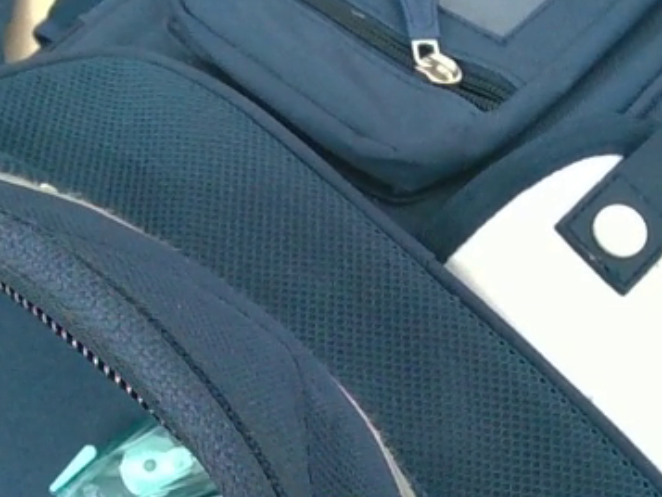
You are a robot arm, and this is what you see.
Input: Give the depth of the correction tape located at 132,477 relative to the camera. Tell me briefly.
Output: Estimated at 16cm.
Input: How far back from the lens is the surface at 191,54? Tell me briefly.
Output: Around 23cm.
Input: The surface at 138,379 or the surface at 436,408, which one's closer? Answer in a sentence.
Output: The surface at 138,379 is nearer.
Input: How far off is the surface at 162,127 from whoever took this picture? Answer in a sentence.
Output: Its depth is about 20cm.
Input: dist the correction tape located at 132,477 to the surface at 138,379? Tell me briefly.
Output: Approximately 11cm.
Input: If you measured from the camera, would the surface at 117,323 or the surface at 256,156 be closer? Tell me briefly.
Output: The surface at 117,323, by the look of it.
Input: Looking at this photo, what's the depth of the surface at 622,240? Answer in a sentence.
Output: The depth is 19cm.
